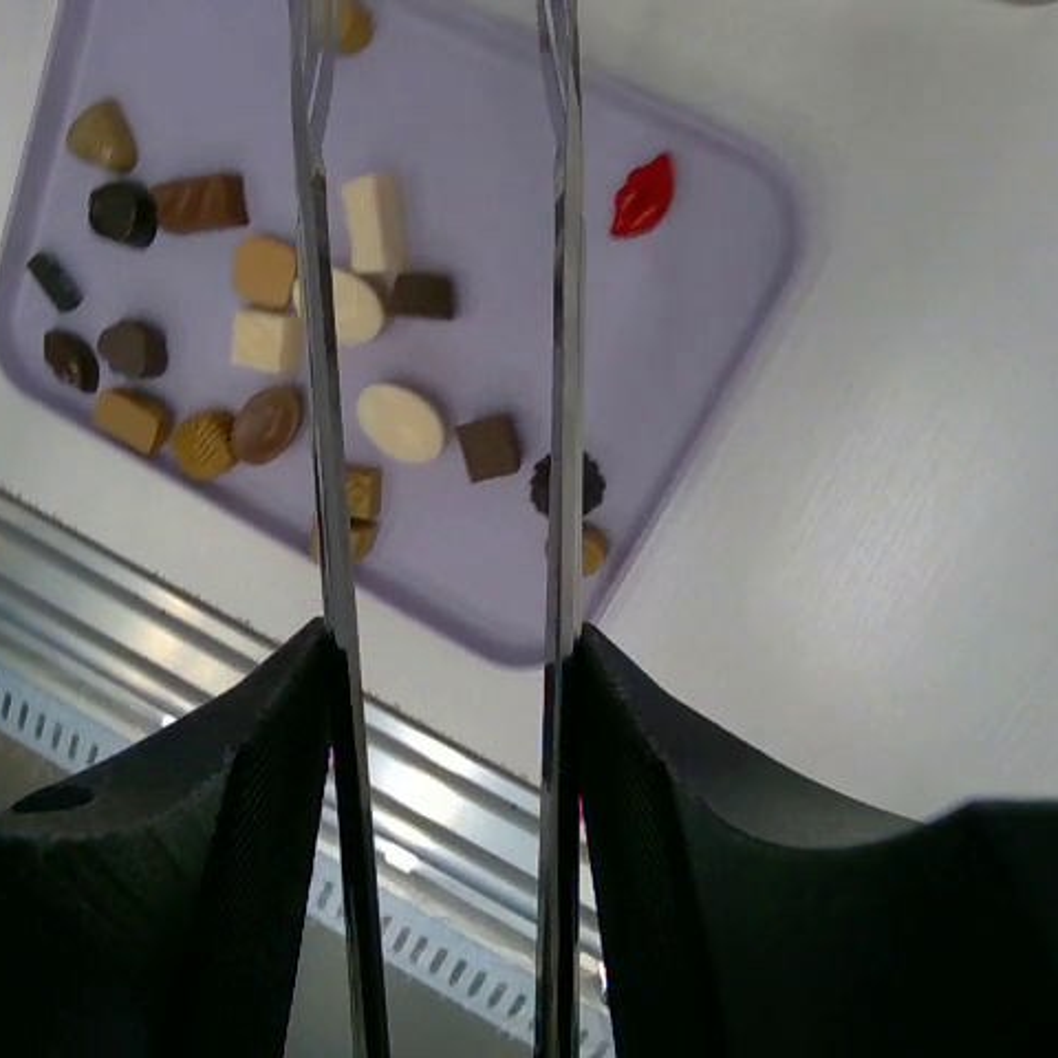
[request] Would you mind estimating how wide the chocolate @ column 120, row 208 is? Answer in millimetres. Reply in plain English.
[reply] The real width of the chocolate @ column 120, row 208 is roughly 27mm.
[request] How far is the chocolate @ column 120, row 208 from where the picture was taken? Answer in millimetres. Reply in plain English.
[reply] The z-distance from the camera to the chocolate @ column 120, row 208 is 353mm.
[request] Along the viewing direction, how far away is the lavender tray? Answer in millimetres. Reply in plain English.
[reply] The camera is separated from the lavender tray by 322mm.
